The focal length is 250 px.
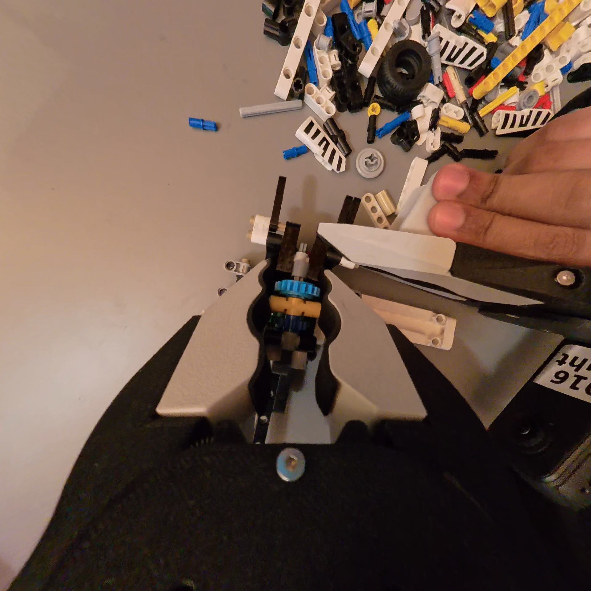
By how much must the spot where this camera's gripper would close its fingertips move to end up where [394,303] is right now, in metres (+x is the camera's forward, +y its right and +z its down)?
(0.020, 0.069, 0.020)

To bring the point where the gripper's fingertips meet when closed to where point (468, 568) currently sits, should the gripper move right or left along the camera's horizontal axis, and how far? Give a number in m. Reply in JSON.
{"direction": "right", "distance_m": 0.027}

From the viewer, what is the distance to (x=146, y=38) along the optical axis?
149mm

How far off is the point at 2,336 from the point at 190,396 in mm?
180

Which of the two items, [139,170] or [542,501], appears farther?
[542,501]

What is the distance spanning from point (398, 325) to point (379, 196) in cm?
9.1

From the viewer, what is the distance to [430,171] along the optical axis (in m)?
0.17

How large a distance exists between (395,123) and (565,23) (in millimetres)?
130

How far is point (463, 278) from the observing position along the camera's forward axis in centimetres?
10.4

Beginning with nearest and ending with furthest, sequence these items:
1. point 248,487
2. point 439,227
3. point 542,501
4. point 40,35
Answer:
1. point 248,487
2. point 439,227
3. point 40,35
4. point 542,501

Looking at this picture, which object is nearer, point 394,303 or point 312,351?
point 312,351

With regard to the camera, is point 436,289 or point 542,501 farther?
point 542,501

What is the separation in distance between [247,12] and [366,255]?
16.9 cm

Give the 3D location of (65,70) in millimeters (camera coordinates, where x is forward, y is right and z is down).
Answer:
(146, -136, -132)

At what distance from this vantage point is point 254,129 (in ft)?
0.52

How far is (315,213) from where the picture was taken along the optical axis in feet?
0.55

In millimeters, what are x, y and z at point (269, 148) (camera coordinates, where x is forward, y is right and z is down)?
(161, -17, -96)

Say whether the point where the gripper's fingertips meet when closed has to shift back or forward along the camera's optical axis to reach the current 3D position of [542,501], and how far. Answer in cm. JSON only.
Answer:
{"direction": "forward", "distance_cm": 2.7}

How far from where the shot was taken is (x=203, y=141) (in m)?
0.16

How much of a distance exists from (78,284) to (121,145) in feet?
0.30

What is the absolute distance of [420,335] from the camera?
17.8cm

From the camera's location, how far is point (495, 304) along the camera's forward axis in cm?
14.3

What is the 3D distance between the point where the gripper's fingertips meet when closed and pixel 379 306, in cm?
6.6

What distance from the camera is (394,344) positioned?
84 mm

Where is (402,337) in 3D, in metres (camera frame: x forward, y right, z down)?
(0.087, 0.038, 0.015)

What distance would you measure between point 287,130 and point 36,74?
14.9 centimetres

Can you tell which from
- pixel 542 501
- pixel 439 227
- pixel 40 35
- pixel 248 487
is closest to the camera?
pixel 248 487
